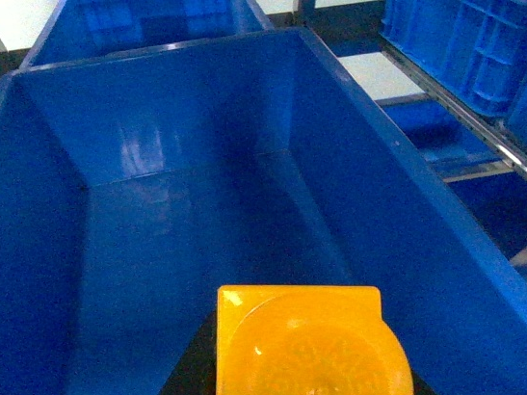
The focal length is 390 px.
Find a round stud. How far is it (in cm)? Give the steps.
Pixel: (313, 381)
Edges: (216, 373), (411, 373)
Apparent size = 411 - 216 = 195 px
Real size: about 3.3 cm
Distance = focal length * real size / apparent size = 390 * 3.3 / 195 = 6.6 cm
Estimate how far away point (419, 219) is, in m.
0.274
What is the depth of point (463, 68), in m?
0.644
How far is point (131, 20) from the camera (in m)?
0.811
